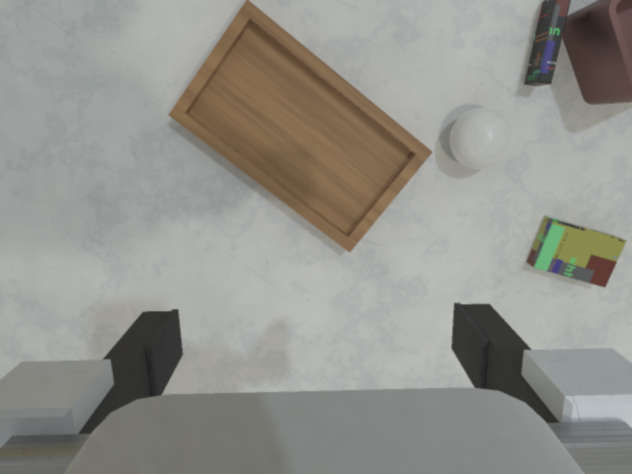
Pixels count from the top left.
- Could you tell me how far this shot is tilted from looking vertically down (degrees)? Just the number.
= 14
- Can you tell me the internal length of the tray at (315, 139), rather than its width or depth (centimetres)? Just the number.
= 13.6
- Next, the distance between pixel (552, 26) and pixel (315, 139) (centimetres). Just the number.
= 16.2
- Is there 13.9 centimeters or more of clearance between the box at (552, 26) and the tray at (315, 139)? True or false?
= false
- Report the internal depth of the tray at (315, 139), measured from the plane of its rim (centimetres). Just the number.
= 1.0
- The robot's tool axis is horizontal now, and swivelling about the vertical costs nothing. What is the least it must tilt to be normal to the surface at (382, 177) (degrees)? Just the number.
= 90
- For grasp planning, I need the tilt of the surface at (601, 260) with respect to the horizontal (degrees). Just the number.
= 0
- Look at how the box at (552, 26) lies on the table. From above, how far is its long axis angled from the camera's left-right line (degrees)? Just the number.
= 83
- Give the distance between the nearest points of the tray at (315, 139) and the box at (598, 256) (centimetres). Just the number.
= 9.9
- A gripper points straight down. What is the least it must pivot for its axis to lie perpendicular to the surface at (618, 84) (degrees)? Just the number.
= 90
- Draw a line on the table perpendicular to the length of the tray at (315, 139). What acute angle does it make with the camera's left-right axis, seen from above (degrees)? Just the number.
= 53
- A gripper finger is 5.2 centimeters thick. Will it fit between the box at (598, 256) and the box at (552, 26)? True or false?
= true
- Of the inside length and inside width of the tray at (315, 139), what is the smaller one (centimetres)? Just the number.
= 7.2
